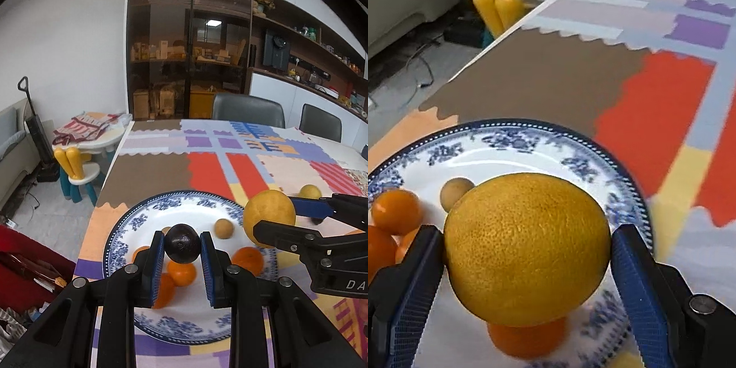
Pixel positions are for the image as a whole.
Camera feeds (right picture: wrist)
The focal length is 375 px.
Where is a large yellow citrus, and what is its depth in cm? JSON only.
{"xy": [528, 260], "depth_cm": 10.1}
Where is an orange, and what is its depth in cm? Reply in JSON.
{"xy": [528, 339], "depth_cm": 15.3}
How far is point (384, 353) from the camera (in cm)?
6.3
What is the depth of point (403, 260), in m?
0.093
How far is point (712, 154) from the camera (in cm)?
24.7
